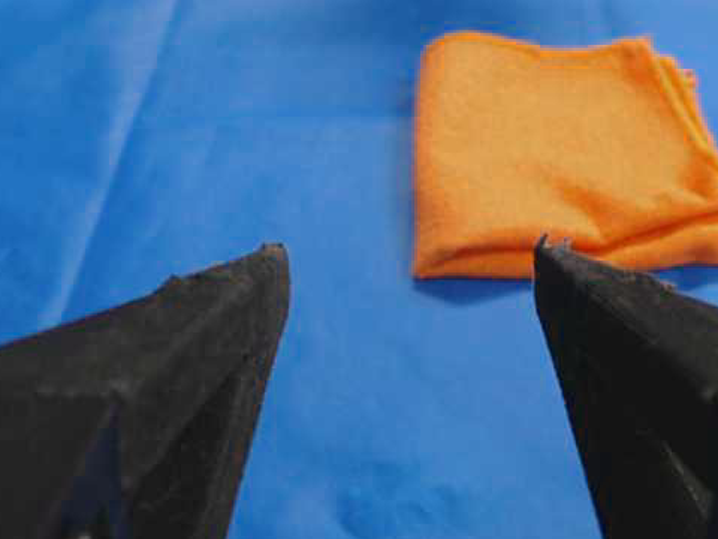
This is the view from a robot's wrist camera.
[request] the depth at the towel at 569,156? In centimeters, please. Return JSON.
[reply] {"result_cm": 45.3}
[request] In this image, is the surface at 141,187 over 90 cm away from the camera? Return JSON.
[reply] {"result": false}
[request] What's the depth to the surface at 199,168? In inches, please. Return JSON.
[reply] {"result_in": 19.6}
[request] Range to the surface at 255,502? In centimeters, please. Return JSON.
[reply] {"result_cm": 36.4}
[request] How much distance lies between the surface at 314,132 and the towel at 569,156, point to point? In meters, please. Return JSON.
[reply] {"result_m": 0.139}
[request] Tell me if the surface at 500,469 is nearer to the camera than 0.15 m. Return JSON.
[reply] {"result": false}
